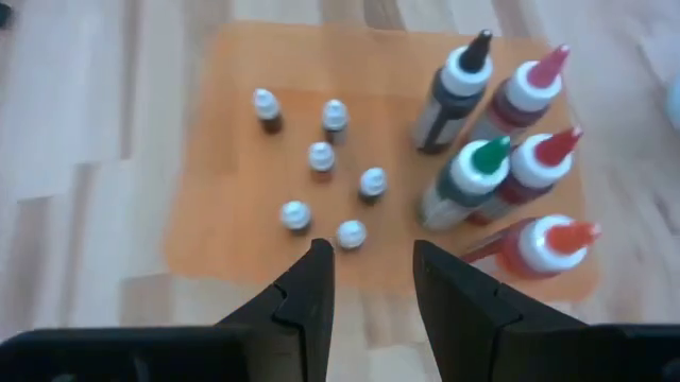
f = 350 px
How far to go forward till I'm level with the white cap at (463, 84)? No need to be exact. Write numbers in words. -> Twelve centimetres.
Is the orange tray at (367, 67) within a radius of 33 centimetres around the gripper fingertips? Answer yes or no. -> Yes.
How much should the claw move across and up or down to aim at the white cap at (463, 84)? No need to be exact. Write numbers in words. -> Right: six centimetres, then up: four centimetres.
